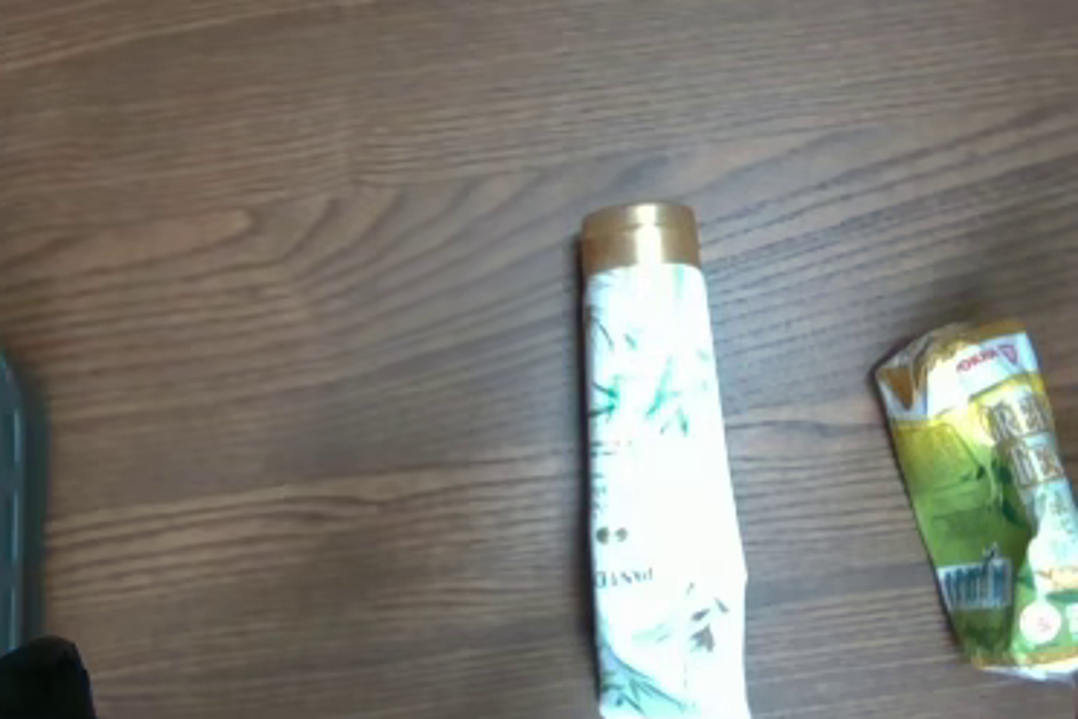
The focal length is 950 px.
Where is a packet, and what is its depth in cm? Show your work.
Location: (1035, 607)
Endpoints: (935, 330), (1061, 676)
Apparent size = √((1061 - 935)² + (676 - 330)²) = 368 px
Physical size ≈ 13.9 cm
Depth = focal length · physical size / apparent size = 950 · 13.9 / 368 = 35.9 cm
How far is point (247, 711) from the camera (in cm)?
38.4
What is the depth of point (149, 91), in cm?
41.7
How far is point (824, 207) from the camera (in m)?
0.417
